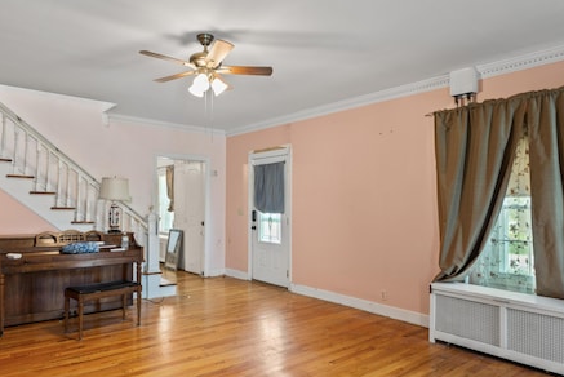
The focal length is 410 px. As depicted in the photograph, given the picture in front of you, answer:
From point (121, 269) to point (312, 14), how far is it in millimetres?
3794

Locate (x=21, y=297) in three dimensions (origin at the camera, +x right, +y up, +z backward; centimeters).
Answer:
(-281, -118, -422)

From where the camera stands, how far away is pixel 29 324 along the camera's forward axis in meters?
4.20

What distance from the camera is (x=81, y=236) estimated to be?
4587mm

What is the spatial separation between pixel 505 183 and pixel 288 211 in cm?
310

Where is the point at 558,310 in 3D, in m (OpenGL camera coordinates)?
(2.12, -0.94, -3.18)

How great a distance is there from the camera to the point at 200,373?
3.08 meters

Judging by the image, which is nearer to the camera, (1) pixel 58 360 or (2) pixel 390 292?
(1) pixel 58 360

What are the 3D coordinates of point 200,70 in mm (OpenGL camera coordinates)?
(-674, 969, -3356)

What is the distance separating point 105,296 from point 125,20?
2657 millimetres

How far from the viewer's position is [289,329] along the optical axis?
422 cm

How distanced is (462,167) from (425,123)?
27.6 inches

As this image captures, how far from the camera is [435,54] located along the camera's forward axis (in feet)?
12.5

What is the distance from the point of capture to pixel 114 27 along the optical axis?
3183 millimetres

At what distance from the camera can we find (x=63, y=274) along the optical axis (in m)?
4.54

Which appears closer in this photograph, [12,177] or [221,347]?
[221,347]

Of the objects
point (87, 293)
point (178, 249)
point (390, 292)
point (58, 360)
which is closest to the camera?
point (58, 360)

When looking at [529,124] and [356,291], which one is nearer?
[529,124]

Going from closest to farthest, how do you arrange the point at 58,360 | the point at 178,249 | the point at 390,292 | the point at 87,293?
1. the point at 58,360
2. the point at 87,293
3. the point at 390,292
4. the point at 178,249

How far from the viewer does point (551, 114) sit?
3531 millimetres

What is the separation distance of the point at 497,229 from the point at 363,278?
1692 millimetres

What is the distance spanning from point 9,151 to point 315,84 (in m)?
3.71

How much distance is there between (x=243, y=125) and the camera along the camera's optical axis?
6898mm
